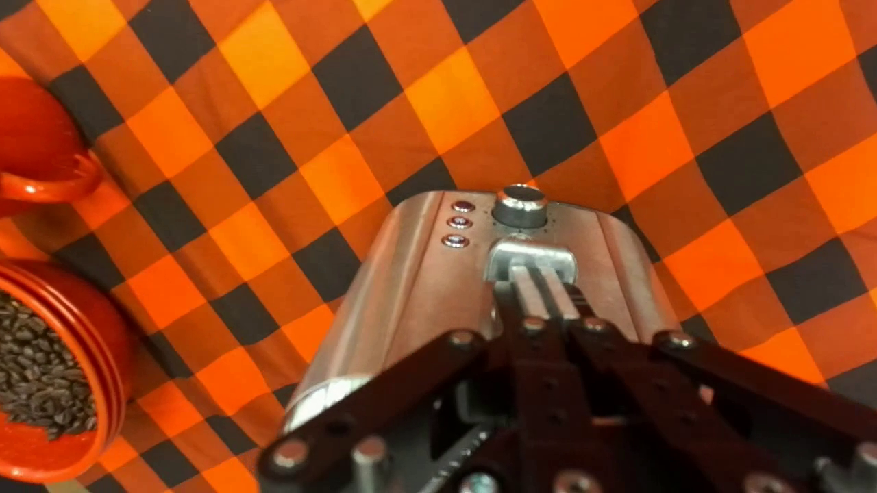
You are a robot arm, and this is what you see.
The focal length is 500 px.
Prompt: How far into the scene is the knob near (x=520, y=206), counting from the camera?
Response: Maybe 21.8 centimeters.

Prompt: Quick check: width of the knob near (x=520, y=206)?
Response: Just about 2.2 centimeters.

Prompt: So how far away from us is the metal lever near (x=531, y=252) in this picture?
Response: Roughly 17.6 centimeters from the viewpoint.

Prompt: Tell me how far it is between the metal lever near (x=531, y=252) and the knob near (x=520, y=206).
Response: ~4.7 centimeters

